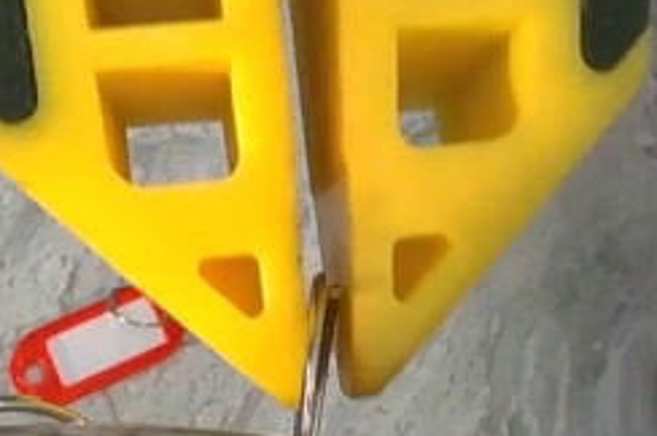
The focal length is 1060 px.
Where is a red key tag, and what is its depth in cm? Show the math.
Pixel: (98, 345)
Edges: (76, 309), (110, 382)
Span in the image = sqrt((110 - 76)^2 + (382 - 309)^2) = 81 px
Real span ≈ 2.2 cm
Distance from the camera = focal length * real span / span in the image = 1060 * 2.2 / 81 = 28.8 cm
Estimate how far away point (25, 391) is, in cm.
27.4
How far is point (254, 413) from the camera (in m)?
0.279
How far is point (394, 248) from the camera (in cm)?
8.9
